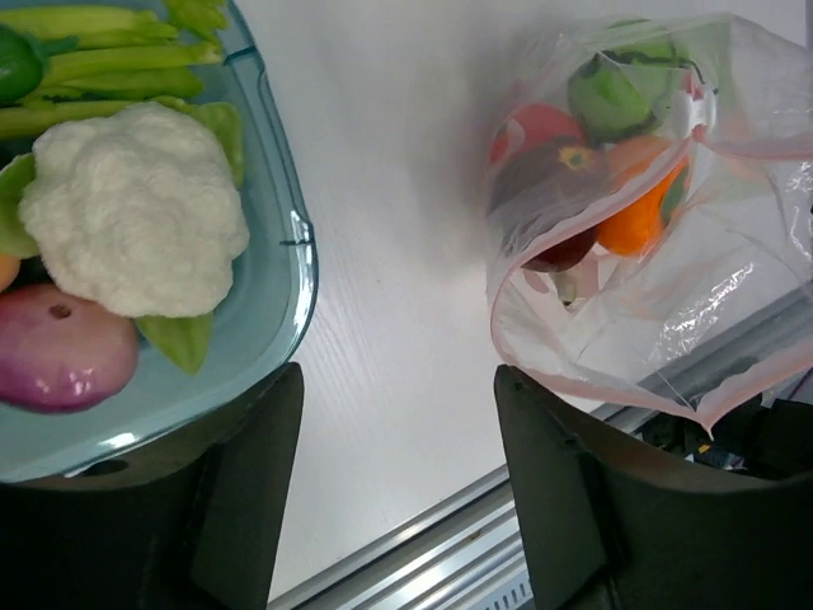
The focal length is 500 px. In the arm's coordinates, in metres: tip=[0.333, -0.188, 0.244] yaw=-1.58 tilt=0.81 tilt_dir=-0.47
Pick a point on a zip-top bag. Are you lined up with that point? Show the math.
Zip-top bag: at (673, 203)
Where the gripper would land, going straight down: (292, 304)
Gap right in the picture ≈ 0.264 m
Gap up in the picture ≈ 0.064 m
Picture right, in the arm's axes = (cos(yaw), sin(yaw)) = (cos(-1.58), sin(-1.58)) = (-0.009, -1.000)
Picture up, in the arm's axes = (-sin(yaw), cos(yaw)) = (1.000, -0.009)
Move = gap right × picture right + gap up × picture up = 0.264 × (-0.009, -1.000) + 0.064 × (1.000, -0.009) = (0.062, -0.265) m
New position = tip + move = (0.333, -0.188) + (0.062, -0.265) = (0.395, -0.453) m
Length of the move = √(0.062² + (-0.265)²) = 0.272 m
Lined up (within 0.02 m)? 0.272 ≥ 0.02, so no
